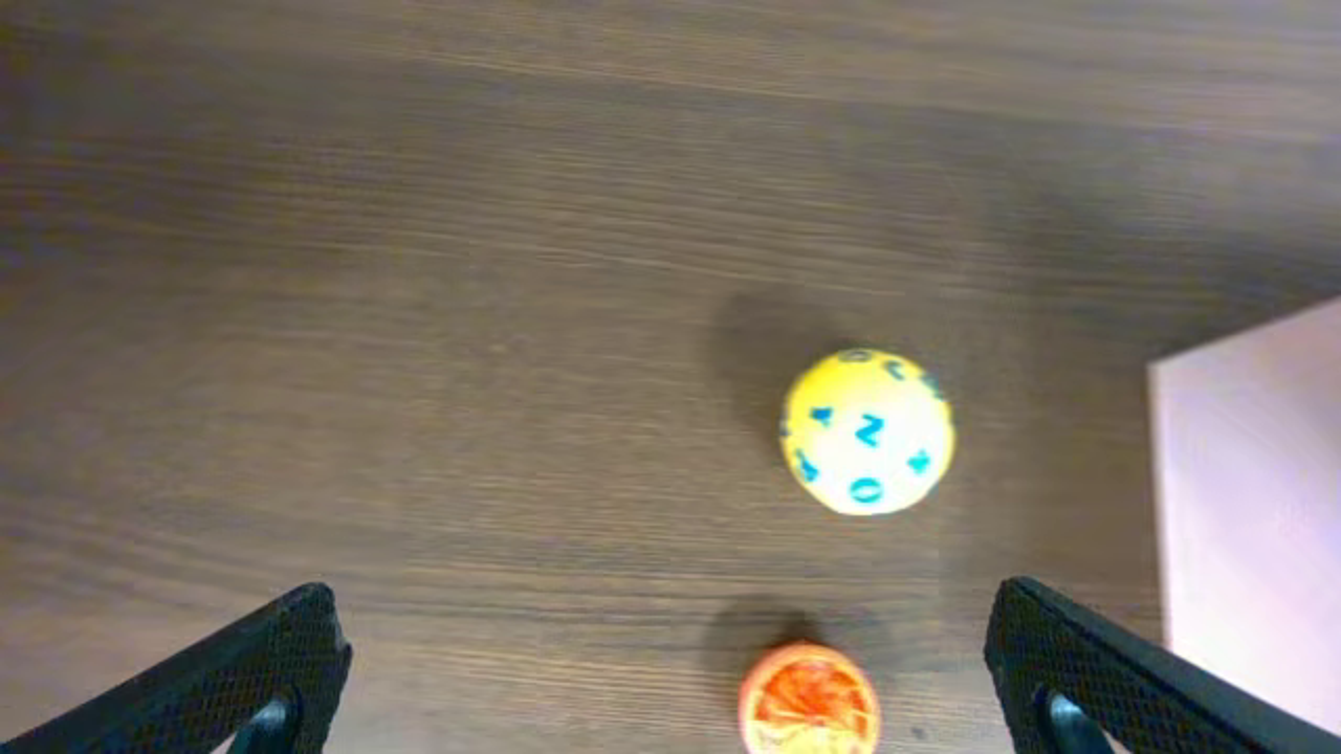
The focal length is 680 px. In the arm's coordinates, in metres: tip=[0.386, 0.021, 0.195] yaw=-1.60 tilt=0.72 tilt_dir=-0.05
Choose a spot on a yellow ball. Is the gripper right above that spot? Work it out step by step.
Yellow ball: pixel (868, 430)
Going straight down, the gripper lands at: (659, 578)
Error right in the image ≈ 0.074 m
Error up in the image ≈ 0.054 m
Image right, in the arm's axes = (cos(yaw), sin(yaw)) = (cos(-1.60), sin(-1.60)) = (-0.029, -1.000)
Image up, in the arm's axes = (-sin(yaw), cos(yaw)) = (1.000, -0.029)
Move = error right × image right + error up × image up = 0.074 × (-0.029, -1.000) + 0.054 × (1.000, -0.029) = (0.052, -0.076) m
New position = tip + move = (0.386, 0.021) + (0.052, -0.076) = (0.438, -0.055) m
Distance to move = √(0.052² + (-0.076)²) = 0.092 m
Lined up (within 0.02 m)? 0.092 ≥ 0.02, so no
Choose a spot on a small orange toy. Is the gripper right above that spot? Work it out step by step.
Small orange toy: pixel (807, 694)
Going straight down, the gripper lands at: (659, 578)
Error right in the image ≈ 0.057 m
Error up in the image ≈ -0.042 m
Image right, in the arm's axes = (cos(yaw), sin(yaw)) = (cos(-1.60), sin(-1.60)) = (-0.029, -1.000)
Image up, in the arm's axes = (-sin(yaw), cos(yaw)) = (1.000, -0.029)
Move = error right × image right + error up × image up = 0.057 × (-0.029, -1.000) + (-0.042) × (1.000, -0.029) = (-0.044, -0.056) m
New position = tip + move = (0.386, 0.021) + (-0.044, -0.056) = (0.342, -0.035) m
Distance to move = √((-0.044)² + (-0.056)²) = 0.071 m
Lined up (within 0.02 m)? 0.071 ≥ 0.02, so no
